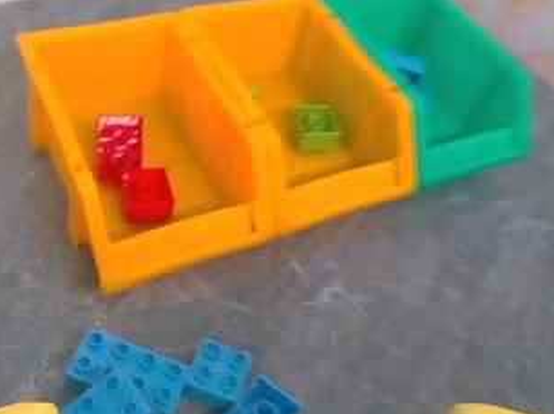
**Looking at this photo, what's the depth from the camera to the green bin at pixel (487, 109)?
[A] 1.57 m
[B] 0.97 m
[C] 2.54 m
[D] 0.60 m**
[D]

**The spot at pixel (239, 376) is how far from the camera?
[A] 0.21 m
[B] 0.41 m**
[B]

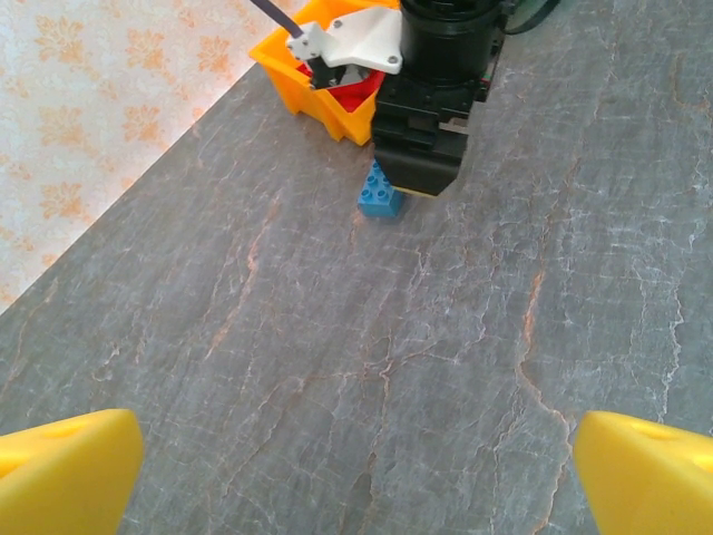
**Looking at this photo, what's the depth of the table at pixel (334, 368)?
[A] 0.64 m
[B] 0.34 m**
[B]

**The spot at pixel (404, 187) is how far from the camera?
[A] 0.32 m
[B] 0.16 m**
[A]

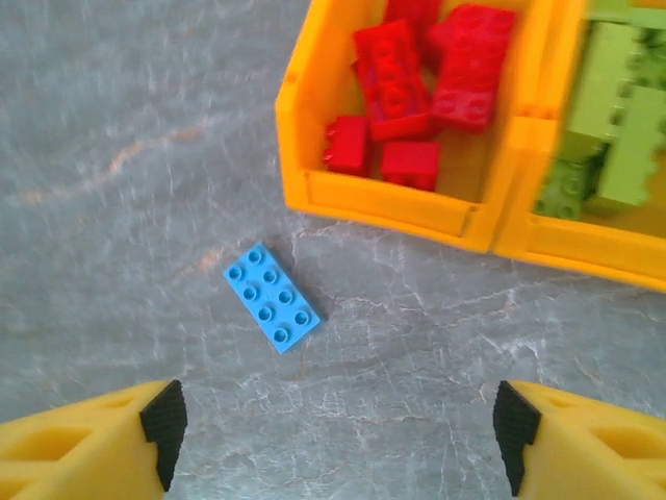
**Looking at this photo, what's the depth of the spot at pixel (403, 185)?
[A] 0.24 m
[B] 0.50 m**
[A]

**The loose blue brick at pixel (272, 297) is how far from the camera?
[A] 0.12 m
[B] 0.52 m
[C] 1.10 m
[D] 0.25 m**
[D]

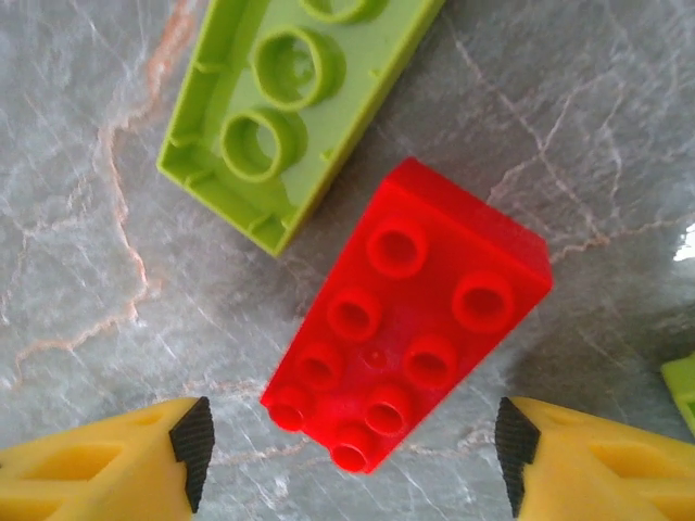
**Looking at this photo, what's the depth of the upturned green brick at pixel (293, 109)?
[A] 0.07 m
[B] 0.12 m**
[A]

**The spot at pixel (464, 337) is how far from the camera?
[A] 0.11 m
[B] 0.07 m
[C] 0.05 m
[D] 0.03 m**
[B]

